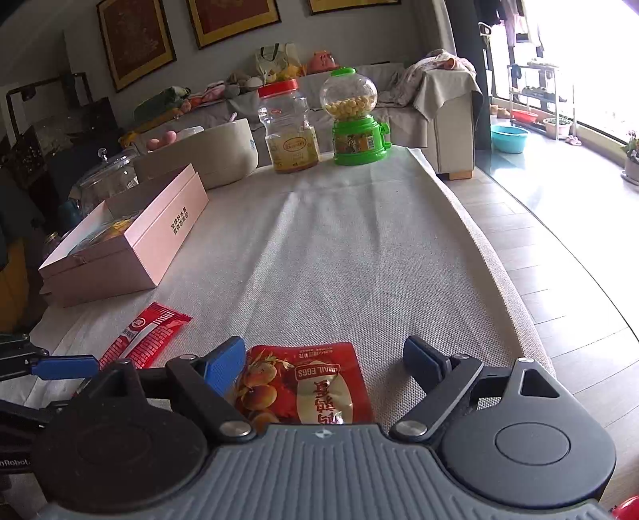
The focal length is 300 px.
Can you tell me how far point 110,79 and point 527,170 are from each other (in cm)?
353.1

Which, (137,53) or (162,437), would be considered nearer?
(162,437)

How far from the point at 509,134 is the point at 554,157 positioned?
434 millimetres

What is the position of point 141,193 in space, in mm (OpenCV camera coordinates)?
(-291, -126, 400)

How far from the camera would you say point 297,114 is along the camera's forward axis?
1.350 ft

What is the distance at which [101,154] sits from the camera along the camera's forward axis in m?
0.649

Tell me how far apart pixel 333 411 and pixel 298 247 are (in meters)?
0.170

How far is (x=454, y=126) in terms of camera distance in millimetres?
1358

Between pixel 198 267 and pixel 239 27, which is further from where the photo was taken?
pixel 239 27

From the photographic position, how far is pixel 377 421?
12.9 centimetres

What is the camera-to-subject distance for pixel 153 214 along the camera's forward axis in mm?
281

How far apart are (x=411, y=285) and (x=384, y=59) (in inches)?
89.42

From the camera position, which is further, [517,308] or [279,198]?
[279,198]

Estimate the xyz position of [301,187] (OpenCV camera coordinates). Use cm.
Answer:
(-3.0, -11.3, 38.7)

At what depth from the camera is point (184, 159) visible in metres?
0.438

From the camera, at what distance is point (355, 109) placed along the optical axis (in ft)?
1.275

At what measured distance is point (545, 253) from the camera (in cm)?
94.9

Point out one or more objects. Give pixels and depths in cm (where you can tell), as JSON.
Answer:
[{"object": "green gumball dispenser", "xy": [355, 120], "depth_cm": 40.0}, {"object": "red-lidded plastic jar", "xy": [289, 127], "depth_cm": 42.2}, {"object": "red quail-egg pouch", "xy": [303, 383], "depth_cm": 13.8}, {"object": "pink box", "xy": [131, 245], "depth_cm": 24.1}, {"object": "glass jar", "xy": [108, 176]}, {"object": "beige bowl", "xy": [207, 153], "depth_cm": 43.4}]
